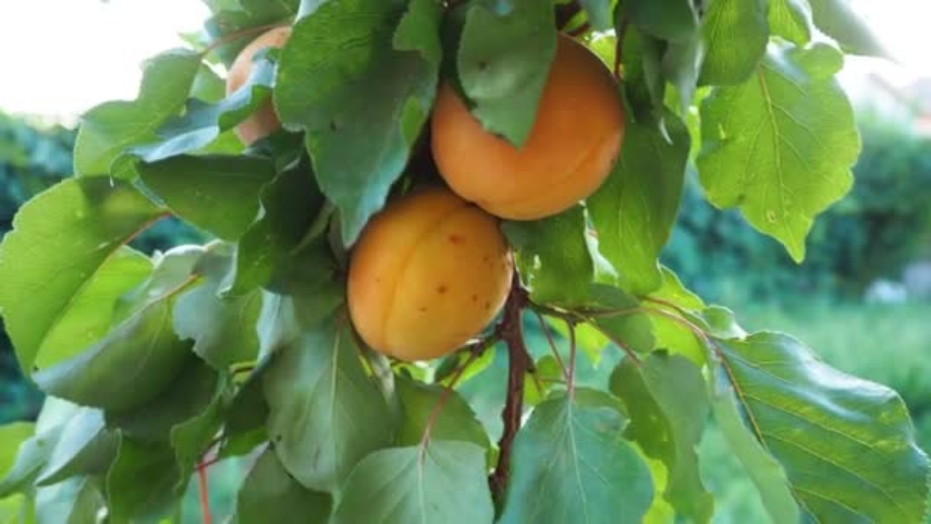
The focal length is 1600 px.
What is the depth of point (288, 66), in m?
0.386
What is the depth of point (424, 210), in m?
0.418
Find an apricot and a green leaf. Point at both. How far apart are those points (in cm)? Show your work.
Apricot: pixel (548, 144), depth ≈ 39.3 cm
Green leaf: pixel (780, 143), depth ≈ 47.6 cm
Offset across the image ≈ 7.4 cm
Depth offset = 47.6 - 39.3 = 8.3 cm
Total distance = √(offset across the image² + depth offset²) = √(7.4² + 8.3²) = 11.1 cm
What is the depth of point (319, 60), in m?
0.386
